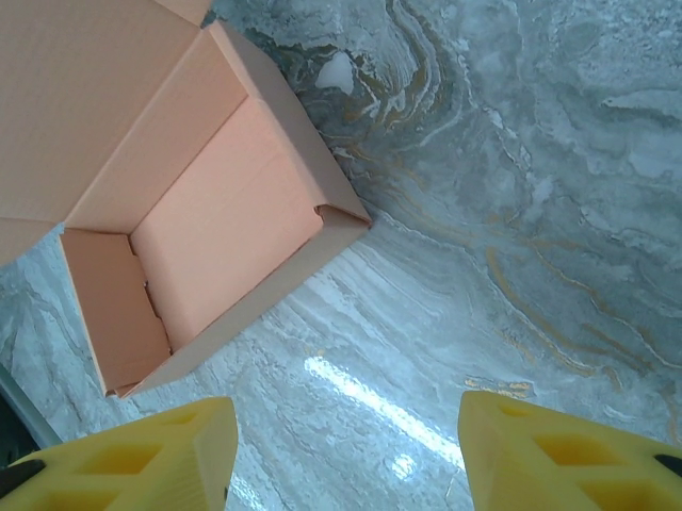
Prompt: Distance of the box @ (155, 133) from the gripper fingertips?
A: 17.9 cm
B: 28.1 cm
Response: A

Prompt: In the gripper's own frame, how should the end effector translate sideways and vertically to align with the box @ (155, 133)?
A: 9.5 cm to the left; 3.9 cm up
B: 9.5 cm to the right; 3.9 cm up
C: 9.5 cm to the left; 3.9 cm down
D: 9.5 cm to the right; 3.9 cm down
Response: A

